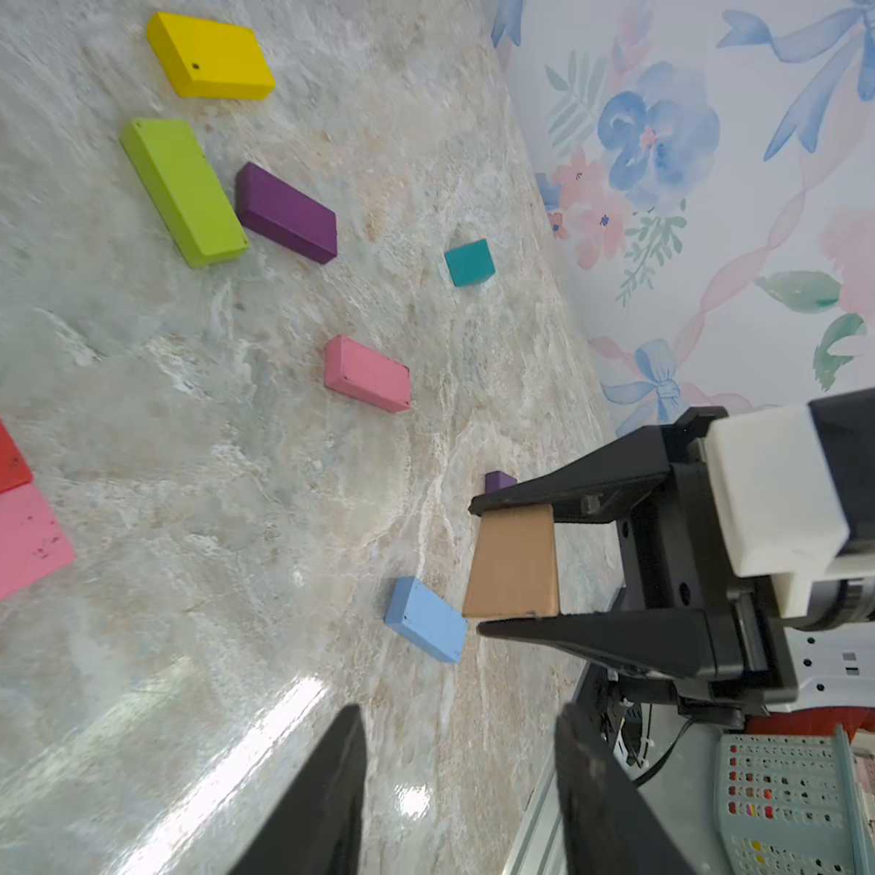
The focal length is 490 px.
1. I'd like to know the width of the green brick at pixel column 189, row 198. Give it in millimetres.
Approximately 31 millimetres
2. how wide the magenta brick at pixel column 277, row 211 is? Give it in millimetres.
Approximately 33 millimetres
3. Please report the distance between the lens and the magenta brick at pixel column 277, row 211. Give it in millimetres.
Approximately 274 millimetres
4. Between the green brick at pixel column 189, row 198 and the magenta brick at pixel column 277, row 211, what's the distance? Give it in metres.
Approximately 0.05 metres
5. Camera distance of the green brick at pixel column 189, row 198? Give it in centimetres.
Approximately 23 centimetres
